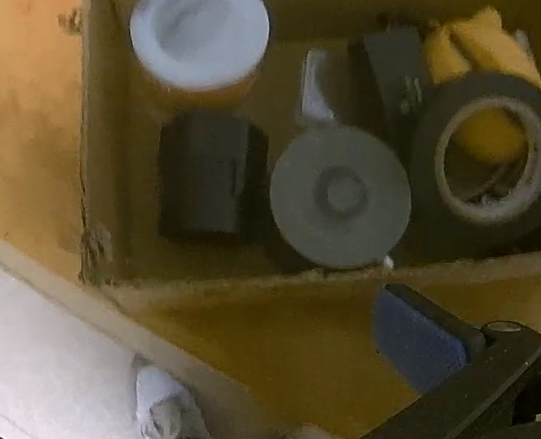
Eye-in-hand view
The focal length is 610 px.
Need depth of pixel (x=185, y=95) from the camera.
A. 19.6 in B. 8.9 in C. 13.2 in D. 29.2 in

B.

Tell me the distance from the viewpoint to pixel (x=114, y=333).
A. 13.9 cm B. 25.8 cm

B.

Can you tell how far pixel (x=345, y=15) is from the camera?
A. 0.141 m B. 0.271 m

B.

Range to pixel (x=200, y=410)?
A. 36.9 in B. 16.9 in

A.

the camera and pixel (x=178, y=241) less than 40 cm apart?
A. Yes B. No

A.

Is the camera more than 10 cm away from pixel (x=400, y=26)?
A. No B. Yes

B.

